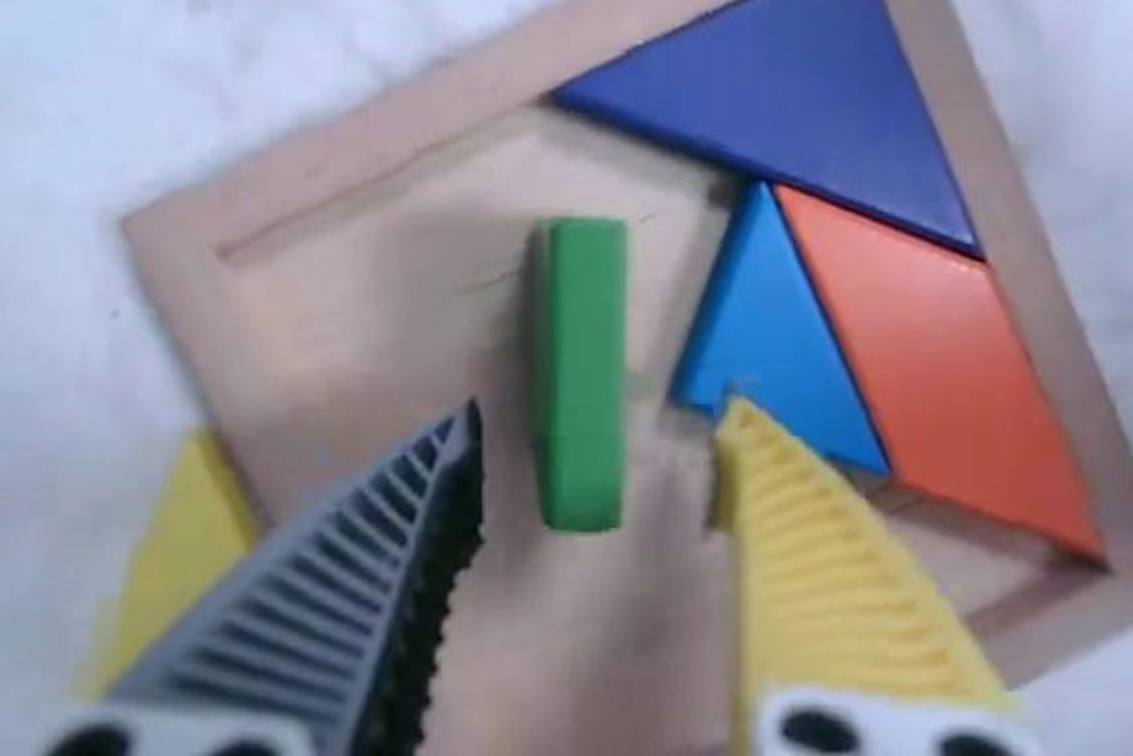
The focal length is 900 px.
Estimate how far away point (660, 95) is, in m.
0.125
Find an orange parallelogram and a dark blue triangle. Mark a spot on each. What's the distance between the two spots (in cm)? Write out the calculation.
Orange parallelogram: pixel (948, 385), depth ≈ 13.0 cm
Dark blue triangle: pixel (778, 87), depth ≈ 12.6 cm
Gap in the image plane ≈ 4.9 cm
Depth gap = 13.0 − 12.6 = 0.4 cm
Straight-line distance = √(gap in the image plane² + depth gap²) = √(4.9² + 0.4²) = 4.9 cm
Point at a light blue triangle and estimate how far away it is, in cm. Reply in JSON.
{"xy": [768, 339], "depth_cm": 12.8}
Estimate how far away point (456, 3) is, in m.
0.131
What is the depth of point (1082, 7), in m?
0.137
